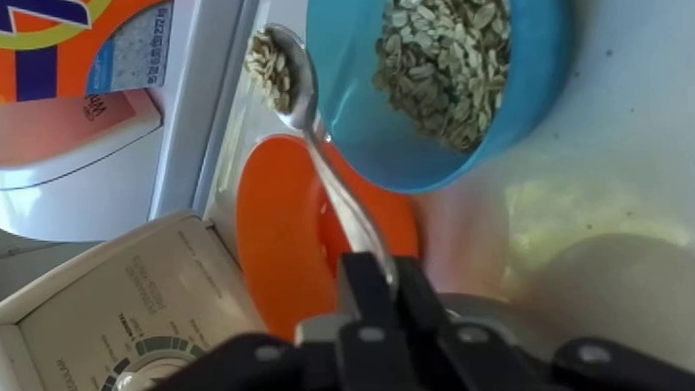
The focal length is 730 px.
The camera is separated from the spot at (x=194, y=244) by 50 cm.
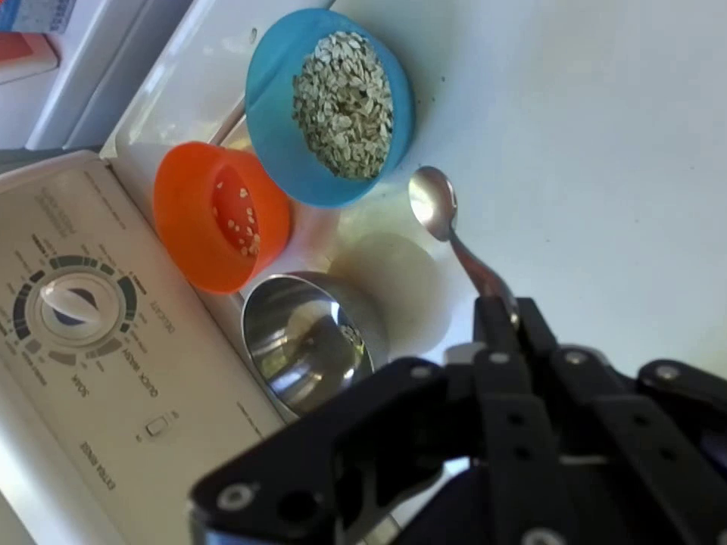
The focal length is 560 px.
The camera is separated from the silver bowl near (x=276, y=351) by 43 cm.
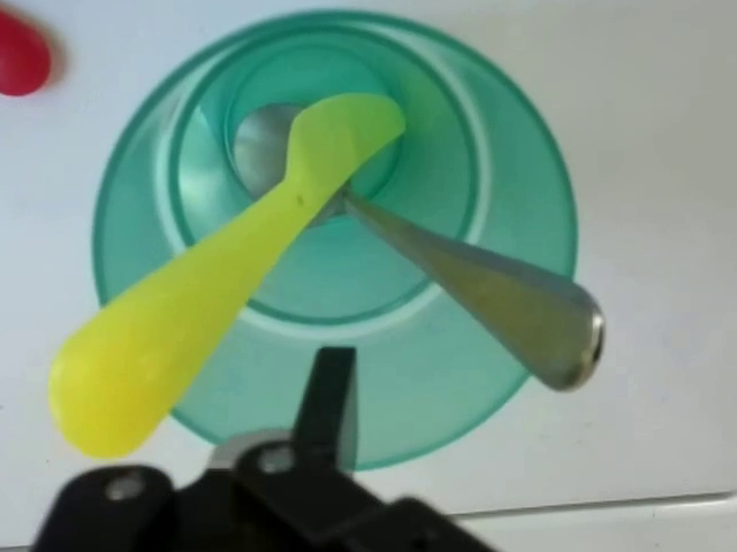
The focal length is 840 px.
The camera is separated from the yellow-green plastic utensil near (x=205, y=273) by 16 cm.
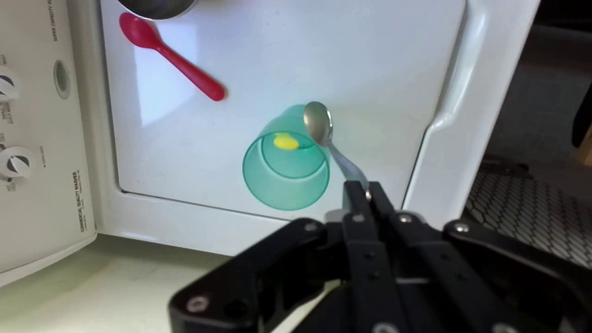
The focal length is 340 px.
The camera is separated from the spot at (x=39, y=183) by 44 cm.
